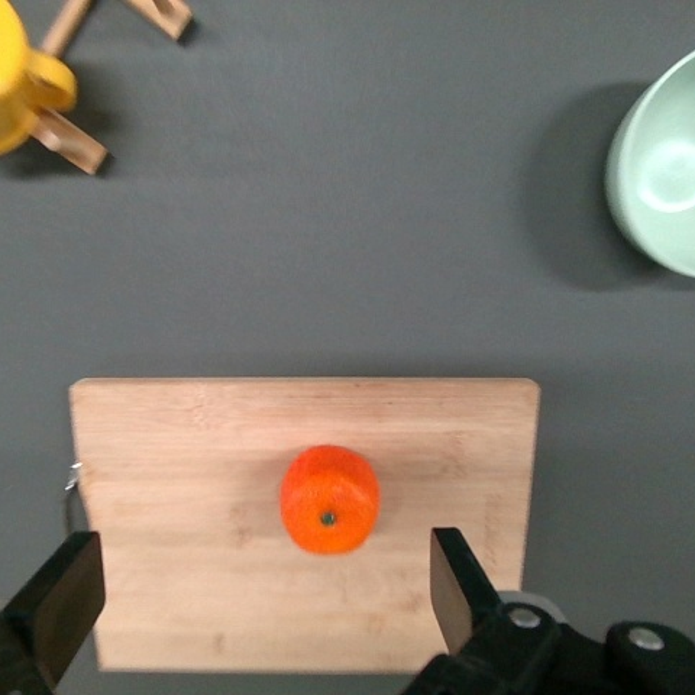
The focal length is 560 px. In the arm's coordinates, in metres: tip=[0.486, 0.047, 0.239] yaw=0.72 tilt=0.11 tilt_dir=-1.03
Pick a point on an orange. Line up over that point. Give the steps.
Orange: at (329, 500)
Spot straight below the gripper: (295, 378)
Gap right in the image ≈ 0.021 m
Gap up in the image ≈ -0.067 m
Image right, in the arm's axes = (cos(yaw), sin(yaw)) = (cos(0.72), sin(0.72)) = (0.752, 0.659)
Image up, in the arm's axes = (-sin(yaw), cos(yaw)) = (-0.659, 0.752)
Move = gap right · image right + gap up · image up = 0.021 · (0.752, 0.659) + (-0.067) · (-0.659, 0.752) = (0.060, -0.037) m
Goal = tip + move = (0.486, 0.047) + (0.060, -0.037) = (0.546, 0.010) m
Distance to move = √(0.060² + (-0.037)²) = 0.070 m
Lined up already (within 0.02 m)? 0.070 ≥ 0.02, so no
